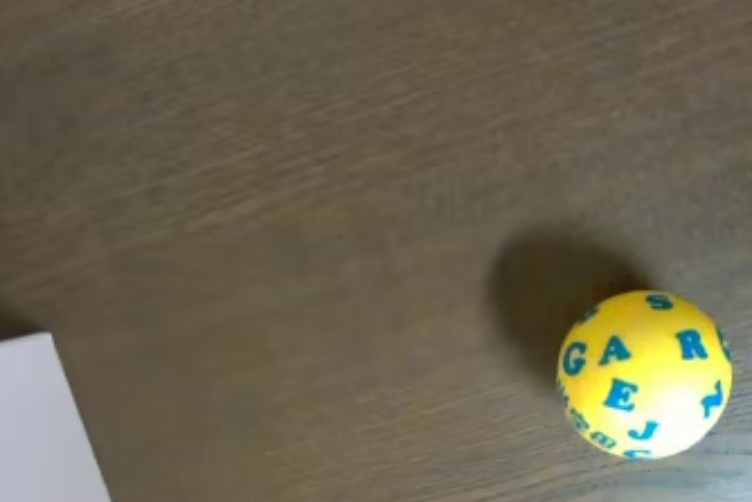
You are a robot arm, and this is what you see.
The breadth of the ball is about 6.2cm.
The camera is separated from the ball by 26.1cm.
